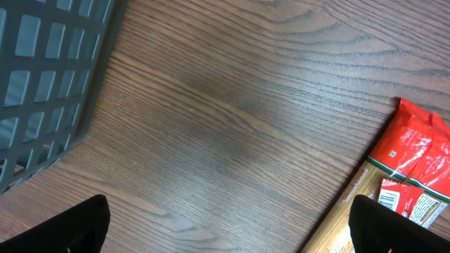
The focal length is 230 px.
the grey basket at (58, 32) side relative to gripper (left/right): left
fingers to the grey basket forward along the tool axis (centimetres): 10.9
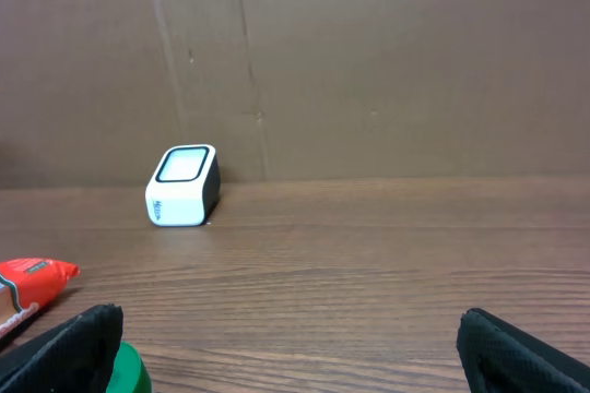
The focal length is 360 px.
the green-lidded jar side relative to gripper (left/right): left
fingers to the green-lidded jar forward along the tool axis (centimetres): 7.2
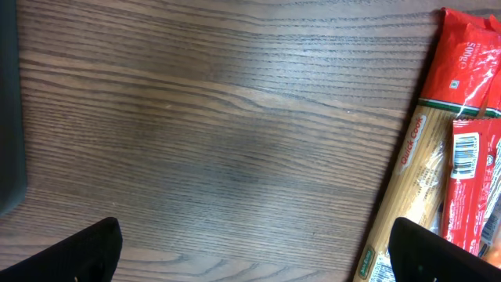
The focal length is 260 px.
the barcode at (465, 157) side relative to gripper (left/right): right
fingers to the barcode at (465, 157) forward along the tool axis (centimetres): 8.2
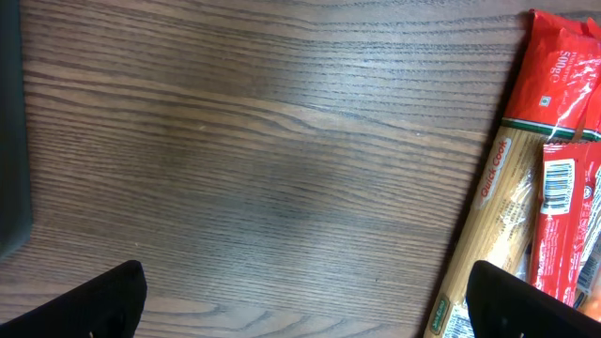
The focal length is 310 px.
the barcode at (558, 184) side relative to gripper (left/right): right
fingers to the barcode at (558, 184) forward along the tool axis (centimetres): 8.3
